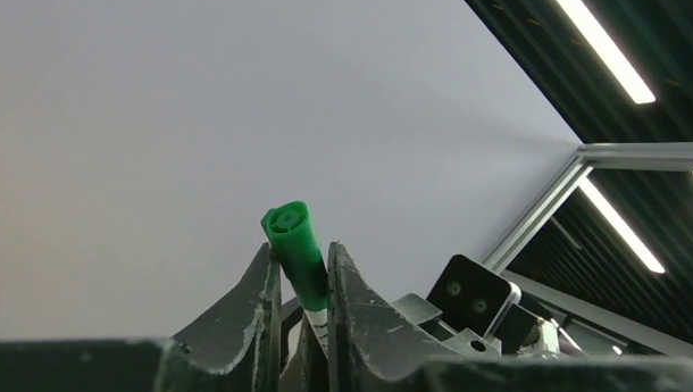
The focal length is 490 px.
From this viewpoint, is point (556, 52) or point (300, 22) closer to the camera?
point (300, 22)

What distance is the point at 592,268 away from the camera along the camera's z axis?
4.475 m

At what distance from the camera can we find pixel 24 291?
2.266ft

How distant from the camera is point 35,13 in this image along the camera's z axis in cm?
66.0

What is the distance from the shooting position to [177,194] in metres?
0.742

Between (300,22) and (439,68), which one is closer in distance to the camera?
(300,22)

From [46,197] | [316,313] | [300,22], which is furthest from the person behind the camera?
[300,22]

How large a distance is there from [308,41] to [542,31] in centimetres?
252.1

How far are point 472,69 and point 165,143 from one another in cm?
52.8

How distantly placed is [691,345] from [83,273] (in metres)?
4.914

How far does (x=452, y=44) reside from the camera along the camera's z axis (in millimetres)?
848

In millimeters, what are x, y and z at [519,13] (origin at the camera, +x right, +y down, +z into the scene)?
(989, -1054, 2892)

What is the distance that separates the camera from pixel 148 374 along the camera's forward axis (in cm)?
3.4

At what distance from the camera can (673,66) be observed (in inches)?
93.67

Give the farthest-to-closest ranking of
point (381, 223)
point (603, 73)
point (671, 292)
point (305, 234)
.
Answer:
point (671, 292)
point (603, 73)
point (381, 223)
point (305, 234)

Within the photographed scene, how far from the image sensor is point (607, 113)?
117.02 inches

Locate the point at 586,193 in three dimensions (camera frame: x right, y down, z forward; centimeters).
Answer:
(179.9, -1.9, 384.9)

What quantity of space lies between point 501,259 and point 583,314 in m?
4.521

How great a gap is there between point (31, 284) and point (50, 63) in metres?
0.329

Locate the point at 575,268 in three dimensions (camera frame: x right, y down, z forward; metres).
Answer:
(2.042, 0.652, 4.588)

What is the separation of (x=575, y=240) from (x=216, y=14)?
4.254m

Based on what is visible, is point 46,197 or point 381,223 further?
point 381,223

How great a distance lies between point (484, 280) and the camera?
303 millimetres
